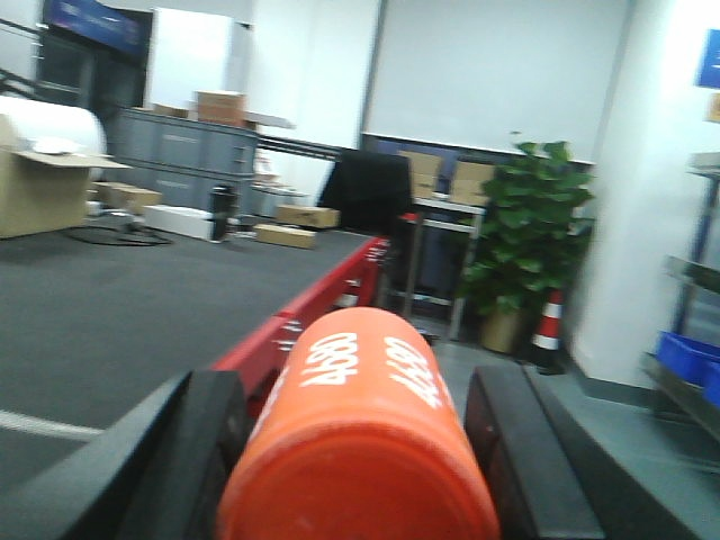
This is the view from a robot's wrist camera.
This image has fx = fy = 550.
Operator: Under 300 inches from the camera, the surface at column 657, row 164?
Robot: yes
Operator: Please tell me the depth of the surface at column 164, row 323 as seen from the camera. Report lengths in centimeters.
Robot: It's about 102 centimeters away.
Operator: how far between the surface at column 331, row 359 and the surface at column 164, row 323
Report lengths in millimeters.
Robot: Roughly 977 millimeters in a straight line.
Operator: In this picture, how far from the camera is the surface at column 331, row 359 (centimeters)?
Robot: The camera is 11 centimeters from the surface at column 331, row 359.
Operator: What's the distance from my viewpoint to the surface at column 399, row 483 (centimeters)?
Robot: The camera is 9 centimeters from the surface at column 399, row 483.
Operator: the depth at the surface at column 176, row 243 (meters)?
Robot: Somewhere near 1.82 meters.
